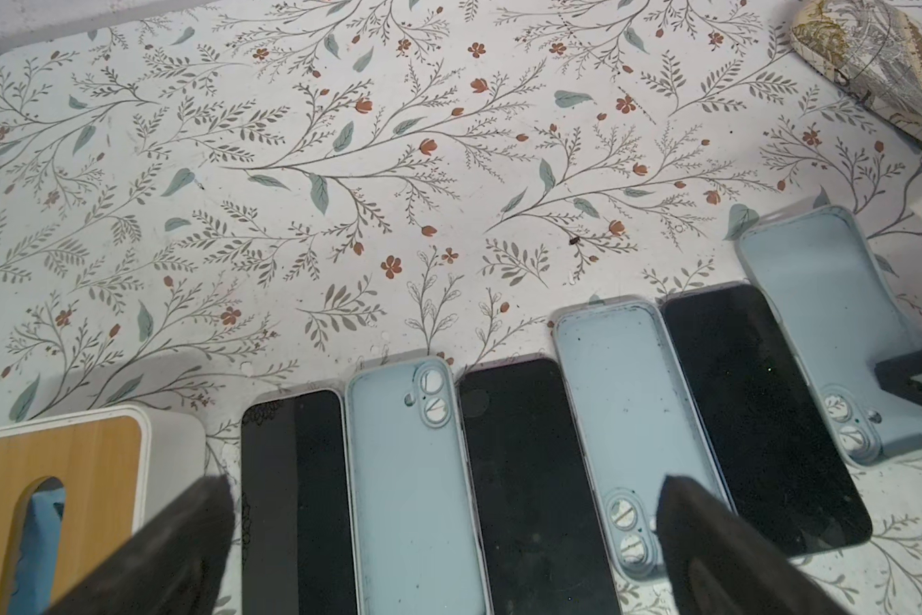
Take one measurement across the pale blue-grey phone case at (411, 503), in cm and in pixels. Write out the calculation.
Real span ~ 7.2 cm
Edge pixels: (355, 511), (470, 495)
Apparent span = sqrt((470 - 355)**2 + (511 - 495)**2) = 116 px
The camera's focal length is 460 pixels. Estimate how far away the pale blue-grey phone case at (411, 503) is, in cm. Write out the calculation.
Depth = focal length * real span / apparent span = 460 * 7.2 / 116 = 28.6 cm
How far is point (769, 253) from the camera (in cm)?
32.7
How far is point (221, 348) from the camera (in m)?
0.34
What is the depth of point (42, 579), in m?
0.24
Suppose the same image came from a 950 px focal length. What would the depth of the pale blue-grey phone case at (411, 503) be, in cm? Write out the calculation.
Depth = focal length * real span / apparent span = 950 * 7.2 / 116 = 59.0 cm
